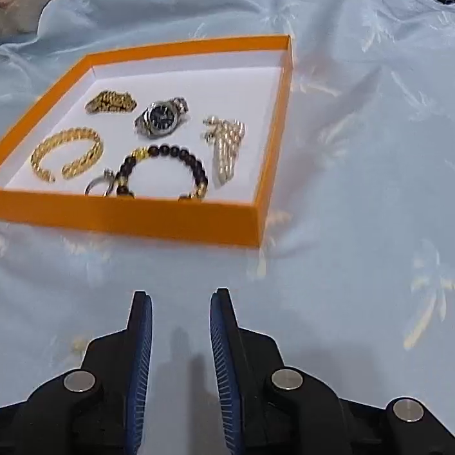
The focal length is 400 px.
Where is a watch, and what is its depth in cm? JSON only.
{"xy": [164, 115], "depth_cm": 28.8}
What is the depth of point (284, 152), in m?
0.249
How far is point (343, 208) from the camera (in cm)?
20.2
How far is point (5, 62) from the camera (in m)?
0.474
